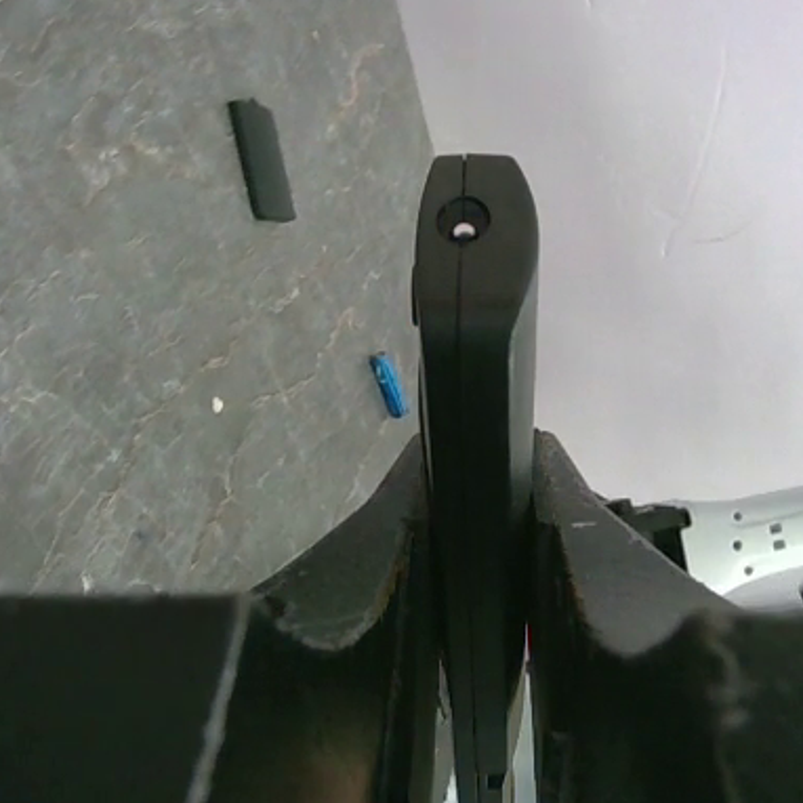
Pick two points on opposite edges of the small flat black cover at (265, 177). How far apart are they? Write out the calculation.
Real span ≈ 6.0 cm
Opposite edges: (247, 98), (276, 221)
Apparent span = √((276 − 247)² + (221 − 98)²) = 126 px
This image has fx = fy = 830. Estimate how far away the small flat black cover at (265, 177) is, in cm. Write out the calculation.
Distance = focal length × real span / apparent span = 830 × 6.0 / 126 = 39.5 cm
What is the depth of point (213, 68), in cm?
37.5
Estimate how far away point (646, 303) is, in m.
0.798
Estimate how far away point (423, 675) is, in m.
0.101
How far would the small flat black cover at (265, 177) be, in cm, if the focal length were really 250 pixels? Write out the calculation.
Distance = focal length × real span / apparent span = 250 × 6.0 / 126 = 11.9 cm
